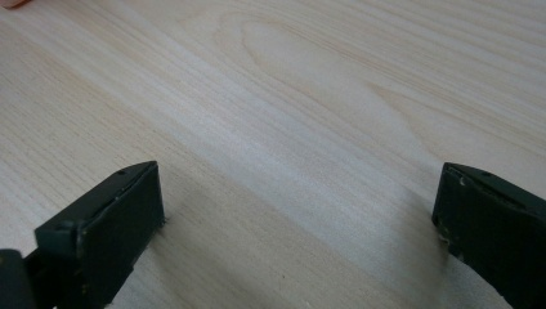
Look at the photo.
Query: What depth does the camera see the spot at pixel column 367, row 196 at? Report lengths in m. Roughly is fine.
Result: 0.11 meters
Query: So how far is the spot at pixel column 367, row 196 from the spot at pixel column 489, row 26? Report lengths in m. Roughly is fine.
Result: 0.13 meters
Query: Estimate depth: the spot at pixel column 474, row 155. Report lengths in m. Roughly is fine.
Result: 0.12 meters
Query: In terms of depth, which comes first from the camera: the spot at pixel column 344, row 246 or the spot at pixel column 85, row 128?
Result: the spot at pixel column 344, row 246
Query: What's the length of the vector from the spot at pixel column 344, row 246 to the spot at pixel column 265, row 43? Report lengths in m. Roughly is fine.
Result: 0.11 meters
